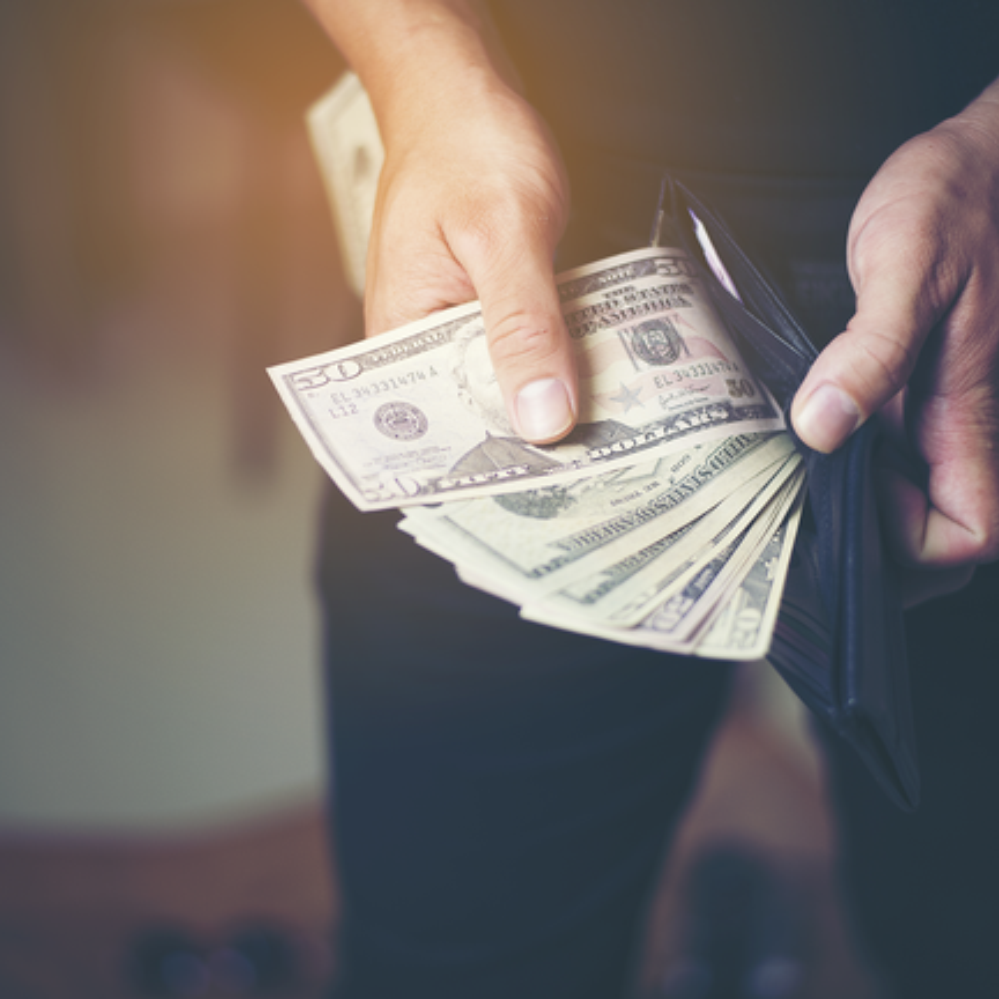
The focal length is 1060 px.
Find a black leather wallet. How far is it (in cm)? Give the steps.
Pixel: (835, 523)
Endpoints: (678, 181), (909, 810)
Size in the image = sqrt((909 - 678)^2 + (810 - 181)^2) = 670 px
Physical size ≈ 19.8 cm
Depth = focal length * physical size / size in the image = 1060 * 19.8 / 670 = 31.3 cm
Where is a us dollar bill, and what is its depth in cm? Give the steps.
Pixel: (463, 415)
Endpoints: (306, 433), (736, 350)
Size in the image = sqrt((736 - 306)^2 + (433 - 350)^2) = 438 px
Physical size ≈ 16.0 cm
Depth = focal length * physical size / size in the image = 1060 * 16.0 / 438 = 38.7 cm
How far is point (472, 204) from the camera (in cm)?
34.2
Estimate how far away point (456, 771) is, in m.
0.45
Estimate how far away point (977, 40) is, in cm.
39.4
